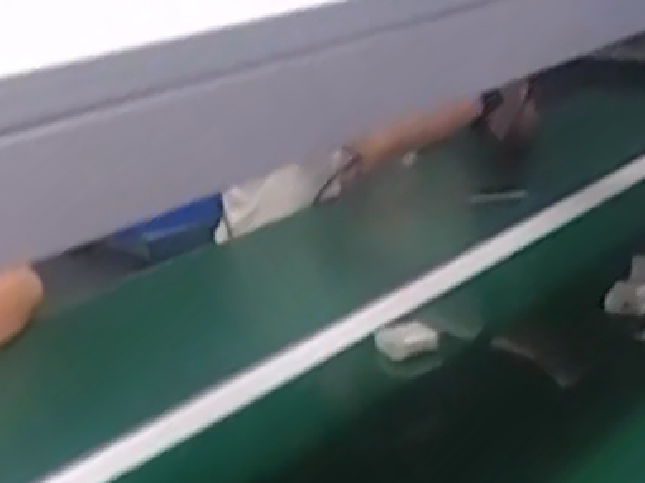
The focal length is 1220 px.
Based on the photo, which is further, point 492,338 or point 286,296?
point 286,296

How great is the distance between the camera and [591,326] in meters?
1.790

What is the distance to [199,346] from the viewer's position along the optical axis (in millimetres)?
1881

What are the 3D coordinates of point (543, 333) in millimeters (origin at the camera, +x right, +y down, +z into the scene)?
(314, 131, 1726)

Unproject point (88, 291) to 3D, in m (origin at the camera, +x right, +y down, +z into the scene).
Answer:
(-0.345, 0.075, 1.796)

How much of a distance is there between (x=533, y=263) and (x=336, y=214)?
12.53 inches

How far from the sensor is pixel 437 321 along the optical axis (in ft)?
5.492

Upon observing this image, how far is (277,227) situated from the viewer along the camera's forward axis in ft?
6.039

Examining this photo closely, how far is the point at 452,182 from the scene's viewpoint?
1.780 metres

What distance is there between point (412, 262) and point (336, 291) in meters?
0.128

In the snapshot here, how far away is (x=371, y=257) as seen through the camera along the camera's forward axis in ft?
6.114

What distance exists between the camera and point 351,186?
1785 millimetres

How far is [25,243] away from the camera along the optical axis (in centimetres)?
184.2

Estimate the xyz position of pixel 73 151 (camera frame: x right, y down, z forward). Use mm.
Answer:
(-375, -136, 1840)

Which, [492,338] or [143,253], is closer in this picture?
[492,338]

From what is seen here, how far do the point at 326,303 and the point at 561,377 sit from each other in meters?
0.384

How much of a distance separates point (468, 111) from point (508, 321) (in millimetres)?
302

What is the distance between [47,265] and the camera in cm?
177.8

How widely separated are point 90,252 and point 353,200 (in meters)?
0.396

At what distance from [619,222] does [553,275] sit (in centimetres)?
11.7
